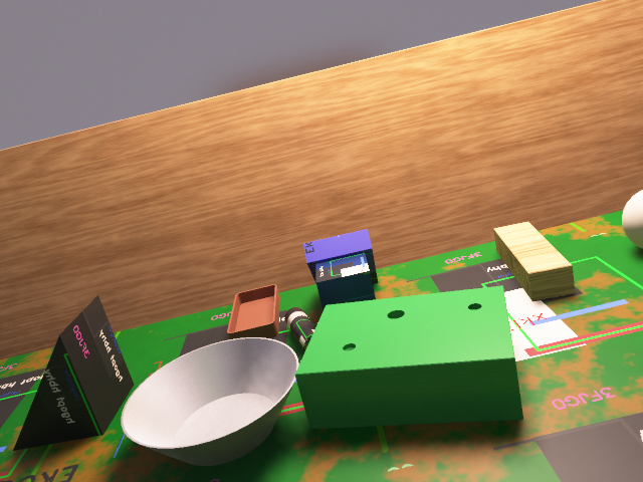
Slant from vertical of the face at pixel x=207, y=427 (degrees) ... 90
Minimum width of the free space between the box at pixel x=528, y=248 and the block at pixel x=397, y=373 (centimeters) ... 6.0
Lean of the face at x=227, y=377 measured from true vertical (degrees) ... 35
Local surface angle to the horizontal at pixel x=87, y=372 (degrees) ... 90
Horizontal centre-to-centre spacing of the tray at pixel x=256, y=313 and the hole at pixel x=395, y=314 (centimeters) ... 20.1
